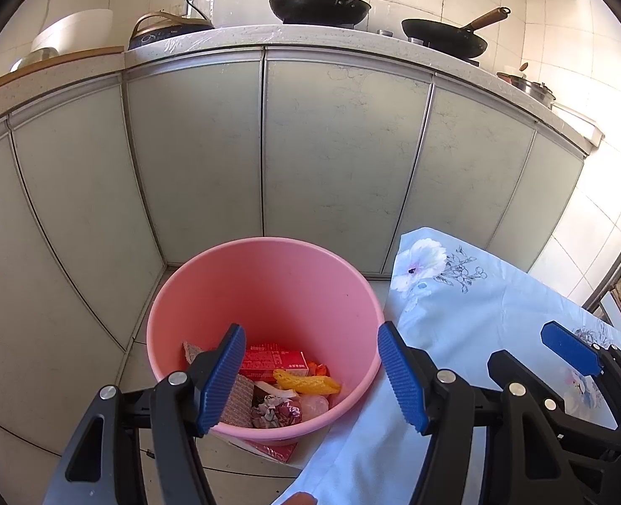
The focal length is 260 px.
**Question:** Estimate the camera's range to the red box at pixel (273,359). Use a full sentence.
**Answer:** The red box at pixel (273,359) lies at roughly 33.9 centimeters from the camera.

**Question:** distance camera the pink bucket at pixel (270,295)
Use a full sentence.
**Answer:** In this image, the depth of the pink bucket at pixel (270,295) is roughly 34.0 centimeters.

**Question:** Say the depth of the point at (339,407). Use a full sentence.
**Answer:** From the lens, the point at (339,407) is about 15.9 centimeters away.

**Question:** How far is the yellow wrapper at pixel (307,383) from where the picture was taken? Use a full sentence.
**Answer:** The camera's distance to the yellow wrapper at pixel (307,383) comes out to 30.3 centimeters.

**Question:** Looking at this photo, is the point at (520,144) or the point at (281,295) farther from where the picture was taken? Use a full sentence.
**Answer:** Seen from the camera, of the point at (520,144) and the point at (281,295) the further one is the point at (520,144).

**Question:** Give me the depth of the point at (215,101). Use a full sentence.
**Answer:** From where the picture was taken, the point at (215,101) is about 50.3 centimeters away.

**Question:** Checking: how far is the point at (257,206) from my camera right now? Use a full sentence.
**Answer:** The point at (257,206) sits 69.9 centimeters from the camera.

**Question:** Could you estimate how far the point at (304,304) is from the camera? Use a full sentence.
**Answer:** In this image, the depth of the point at (304,304) is roughly 33.7 centimeters.

